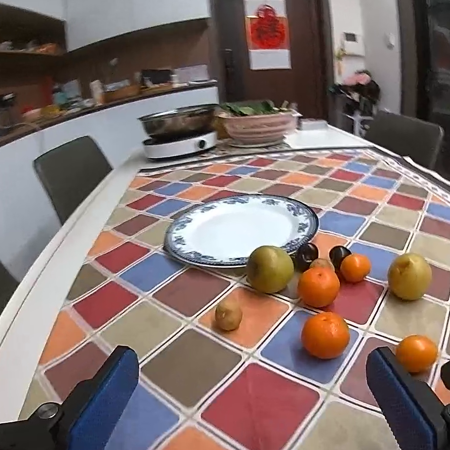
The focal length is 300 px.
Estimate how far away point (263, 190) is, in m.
0.565
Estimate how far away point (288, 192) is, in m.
0.544
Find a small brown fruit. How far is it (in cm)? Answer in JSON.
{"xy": [229, 315], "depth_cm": 26.7}
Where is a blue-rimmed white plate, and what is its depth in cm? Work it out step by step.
Position in the image: (178, 236)
Opposite edges: (164, 249), (314, 212)
Apparent span = √((314 - 164)² + (249 - 212)²) = 154 px
Physical span ≈ 22.1 cm
Depth = focal length × physical span / apparent span = 300 × 22.1 / 154 = 43.1 cm
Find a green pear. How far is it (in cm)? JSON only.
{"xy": [270, 268], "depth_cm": 29.2}
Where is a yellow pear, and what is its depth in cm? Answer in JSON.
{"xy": [410, 276], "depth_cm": 26.3}
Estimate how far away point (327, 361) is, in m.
0.237
